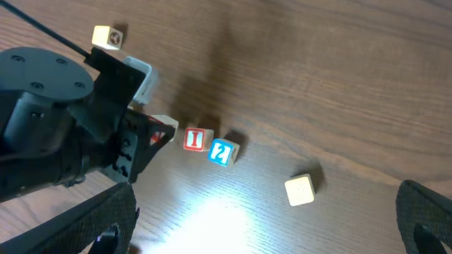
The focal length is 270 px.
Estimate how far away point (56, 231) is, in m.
0.06
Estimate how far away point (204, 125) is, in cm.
40.5
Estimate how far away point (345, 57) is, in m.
0.37
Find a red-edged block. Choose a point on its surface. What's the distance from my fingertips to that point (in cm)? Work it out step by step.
Where the fingertips would meet: at (261, 202), depth ≈ 9.5 cm
Red-edged block: at (199, 136), depth ≈ 37.1 cm
Forward = object depth - fingertip depth = 37.1 - 9.5 = 27.6 cm
Right of the fingertips ≈ -8.6 cm
Down from the fingertips ≈ 1.1 cm
Distance = √(forward² + right² + down²) = √(27.6² + (-8.6)² + 1.1²) = 28.9 cm
